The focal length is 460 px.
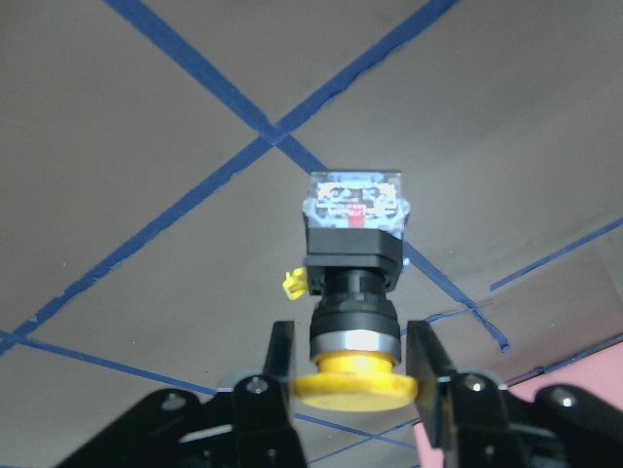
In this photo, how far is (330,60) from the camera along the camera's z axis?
201mm

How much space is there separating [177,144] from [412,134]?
119 millimetres

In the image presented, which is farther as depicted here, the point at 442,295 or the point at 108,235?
the point at 442,295

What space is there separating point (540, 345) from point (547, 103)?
33.1cm

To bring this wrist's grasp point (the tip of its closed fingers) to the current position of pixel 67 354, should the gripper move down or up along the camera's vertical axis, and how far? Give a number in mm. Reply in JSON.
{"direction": "down", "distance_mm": 51}

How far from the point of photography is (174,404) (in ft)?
0.337

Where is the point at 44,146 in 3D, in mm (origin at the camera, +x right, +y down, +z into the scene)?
(-125, -39, 206)

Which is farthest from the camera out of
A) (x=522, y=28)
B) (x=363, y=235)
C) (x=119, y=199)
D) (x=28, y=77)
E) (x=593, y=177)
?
(x=593, y=177)

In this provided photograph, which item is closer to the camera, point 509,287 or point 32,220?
point 32,220

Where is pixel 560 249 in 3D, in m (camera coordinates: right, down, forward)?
(0.185, 0.013, 0.350)

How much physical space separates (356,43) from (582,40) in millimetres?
112

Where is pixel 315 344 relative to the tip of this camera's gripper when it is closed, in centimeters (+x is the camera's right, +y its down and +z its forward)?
(-1.2, -0.6, -2.4)

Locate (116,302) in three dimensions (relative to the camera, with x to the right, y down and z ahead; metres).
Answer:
(-0.134, 0.046, 0.299)

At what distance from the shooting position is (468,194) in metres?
0.283

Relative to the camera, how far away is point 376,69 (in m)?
0.208

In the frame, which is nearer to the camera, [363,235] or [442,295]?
[363,235]

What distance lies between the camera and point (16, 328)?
0.981 feet

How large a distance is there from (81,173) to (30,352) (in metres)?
0.179

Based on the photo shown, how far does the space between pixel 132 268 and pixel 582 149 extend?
281 mm

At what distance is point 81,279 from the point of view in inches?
10.85

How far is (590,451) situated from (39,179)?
238 millimetres

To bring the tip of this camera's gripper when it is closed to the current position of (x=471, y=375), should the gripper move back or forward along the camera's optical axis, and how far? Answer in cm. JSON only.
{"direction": "back", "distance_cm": 4.9}

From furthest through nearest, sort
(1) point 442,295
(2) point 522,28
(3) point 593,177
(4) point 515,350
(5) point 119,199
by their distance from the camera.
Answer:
(4) point 515,350 > (1) point 442,295 > (3) point 593,177 > (5) point 119,199 > (2) point 522,28

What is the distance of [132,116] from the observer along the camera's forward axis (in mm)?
203

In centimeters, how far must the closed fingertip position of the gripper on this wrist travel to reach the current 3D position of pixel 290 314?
19.4

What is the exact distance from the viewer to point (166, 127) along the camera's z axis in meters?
0.210

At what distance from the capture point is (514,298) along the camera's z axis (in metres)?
0.397
